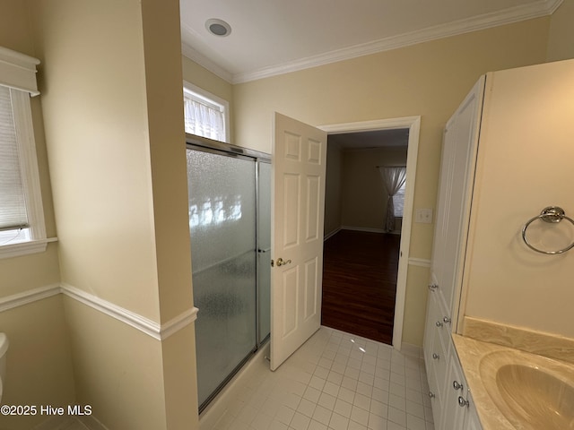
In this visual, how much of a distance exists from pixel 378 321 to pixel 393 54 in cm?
246

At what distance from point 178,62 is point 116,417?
1.74 metres

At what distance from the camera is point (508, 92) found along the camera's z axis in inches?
35.9

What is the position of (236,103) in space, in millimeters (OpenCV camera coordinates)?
(-533, -1175, 2510)

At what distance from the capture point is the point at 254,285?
1.98 metres

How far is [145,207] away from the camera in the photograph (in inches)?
35.7

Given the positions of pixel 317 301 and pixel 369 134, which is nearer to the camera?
pixel 317 301

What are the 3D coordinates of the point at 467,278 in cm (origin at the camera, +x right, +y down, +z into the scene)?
(78, 27, 103)

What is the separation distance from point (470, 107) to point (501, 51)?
970 millimetres

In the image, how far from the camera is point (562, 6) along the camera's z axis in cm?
133

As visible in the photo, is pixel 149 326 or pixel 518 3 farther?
pixel 518 3

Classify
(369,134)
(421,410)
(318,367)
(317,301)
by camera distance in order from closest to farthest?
(421,410), (318,367), (317,301), (369,134)

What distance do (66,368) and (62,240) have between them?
0.78m

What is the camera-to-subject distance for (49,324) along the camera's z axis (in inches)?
52.0

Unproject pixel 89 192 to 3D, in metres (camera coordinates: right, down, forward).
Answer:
(-0.92, -0.11, 1.11)

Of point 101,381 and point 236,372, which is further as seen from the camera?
point 236,372

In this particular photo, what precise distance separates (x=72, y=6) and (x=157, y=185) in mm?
878

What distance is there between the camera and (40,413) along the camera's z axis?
1334 mm

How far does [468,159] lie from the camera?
101cm

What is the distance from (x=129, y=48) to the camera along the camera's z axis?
854 mm

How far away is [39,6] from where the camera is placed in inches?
44.3

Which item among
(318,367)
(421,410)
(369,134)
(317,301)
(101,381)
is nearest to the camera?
(101,381)

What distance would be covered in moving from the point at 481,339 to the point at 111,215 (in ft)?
5.57
